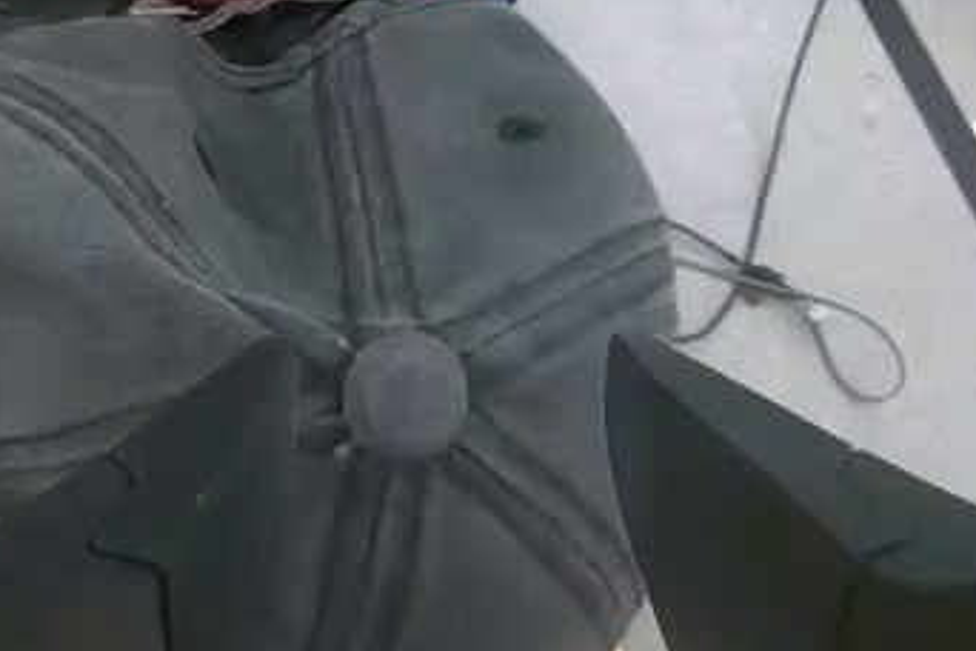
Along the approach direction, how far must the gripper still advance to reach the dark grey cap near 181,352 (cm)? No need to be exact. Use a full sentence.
To be level with the dark grey cap near 181,352, the gripper must still advance 2 centimeters.

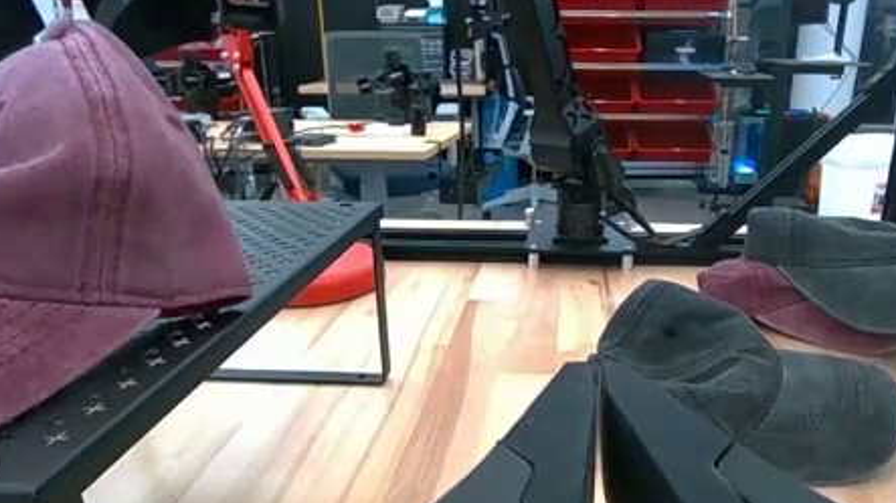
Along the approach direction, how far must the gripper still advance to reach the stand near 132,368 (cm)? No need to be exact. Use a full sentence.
To be level with the stand near 132,368, the gripper must still advance 11 centimeters.

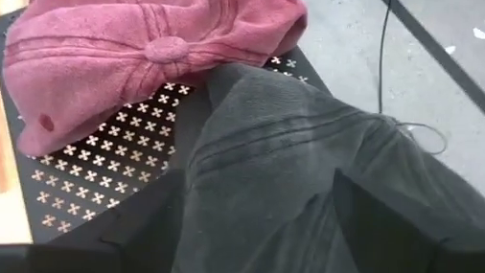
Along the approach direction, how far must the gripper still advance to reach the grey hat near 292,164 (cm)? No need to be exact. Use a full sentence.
To be level with the grey hat near 292,164, the gripper must still advance 3 centimeters.

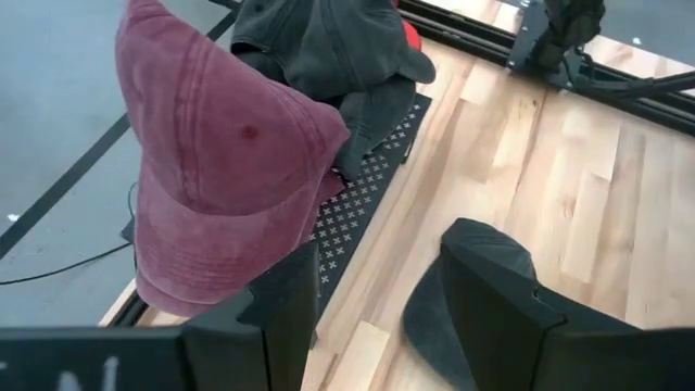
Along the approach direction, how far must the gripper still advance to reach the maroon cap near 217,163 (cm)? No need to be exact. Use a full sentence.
To be level with the maroon cap near 217,163, the gripper must still advance 10 centimeters.

